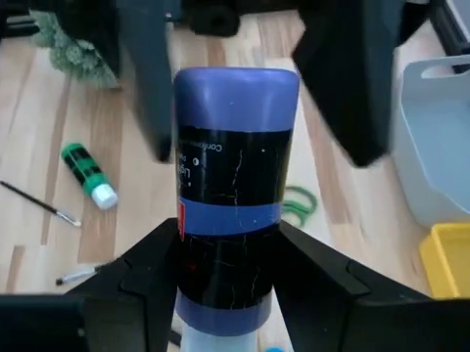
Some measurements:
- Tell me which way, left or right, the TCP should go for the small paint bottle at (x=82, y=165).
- Left, that's it.
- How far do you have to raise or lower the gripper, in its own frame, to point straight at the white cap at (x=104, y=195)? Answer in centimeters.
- Shift 10.3 cm down.
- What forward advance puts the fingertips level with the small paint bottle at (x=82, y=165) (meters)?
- 0.292 m or so.
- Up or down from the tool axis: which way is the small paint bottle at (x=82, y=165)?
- It's down in the gripper's frame.
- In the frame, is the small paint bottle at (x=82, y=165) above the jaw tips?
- Yes.
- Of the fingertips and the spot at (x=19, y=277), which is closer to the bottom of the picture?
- The spot at (x=19, y=277) is closer to the bottom edge than the fingertips.
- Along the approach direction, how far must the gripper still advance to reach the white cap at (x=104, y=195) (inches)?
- Approx. 10.4 in.
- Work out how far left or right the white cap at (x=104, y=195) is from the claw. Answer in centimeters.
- That's 12.3 cm to the left.
